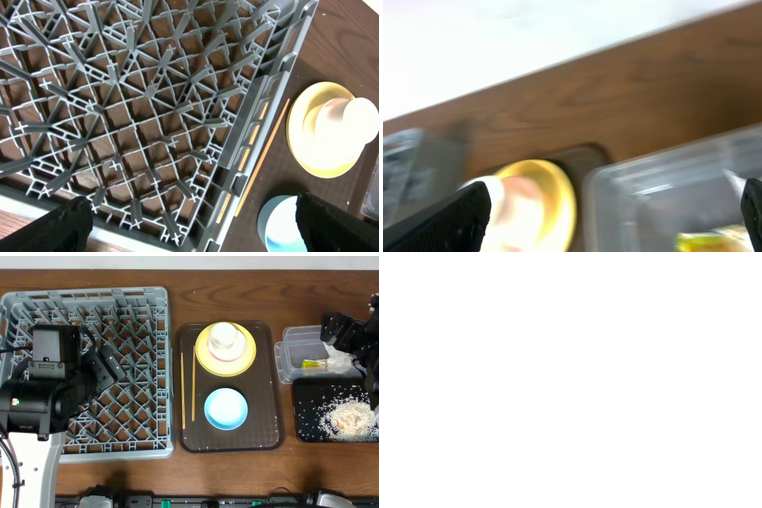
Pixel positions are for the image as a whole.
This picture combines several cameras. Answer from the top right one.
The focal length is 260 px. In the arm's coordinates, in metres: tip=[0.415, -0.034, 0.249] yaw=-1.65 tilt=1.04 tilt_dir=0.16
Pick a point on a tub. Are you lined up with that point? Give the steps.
Tub: pixel (715, 181)
Spot straight below the gripper: (693, 249)
Offset right in the picture ≈ 0.039 m
Offset up in the picture ≈ 0.072 m
Picture right, in the arm's axes = (cos(yaw), sin(yaw)) = (cos(-1.65), sin(-1.65)) = (-0.079, -0.997)
Picture up, in the arm's axes = (-sin(yaw), cos(yaw)) = (0.997, -0.079)
Move = offset right × picture right + offset up × picture up = 0.039 × (-0.079, -0.997) + 0.072 × (0.997, -0.079) = (0.069, -0.045) m
Target = tip + move = (0.415, -0.034) + (0.069, -0.045) = (0.484, -0.079) m
Distance to move = √(0.069² + (-0.045)²) = 0.082 m
Lined up (within 0.02 m)? 0.082 ≥ 0.02, so no
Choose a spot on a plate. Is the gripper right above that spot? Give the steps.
Plate: pixel (551, 198)
Spot straight below the gripper: (693, 249)
Offset right in the picture ≈ -0.191 m
Offset up in the picture ≈ 0.069 m
Picture right, in the arm's axes = (cos(yaw), sin(yaw)) = (cos(-1.65), sin(-1.65)) = (-0.079, -0.997)
Picture up, in the arm's axes = (-sin(yaw), cos(yaw)) = (0.997, -0.079)
Move = offset right × picture right + offset up × picture up = -0.191 × (-0.079, -0.997) + 0.069 × (0.997, -0.079) = (0.084, 0.185) m
Target = tip + move = (0.415, -0.034) + (0.084, 0.185) = (0.499, 0.151) m
Distance to move = √(0.084² + 0.185²) = 0.203 m
Lined up (within 0.02 m)? 0.203 ≥ 0.02, so no
